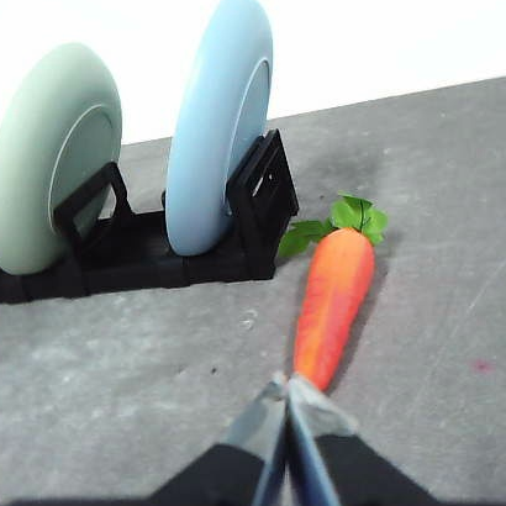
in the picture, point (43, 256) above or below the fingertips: above
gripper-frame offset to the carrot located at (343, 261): right 4cm, down 4cm, forward 22cm
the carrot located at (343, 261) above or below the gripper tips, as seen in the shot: above
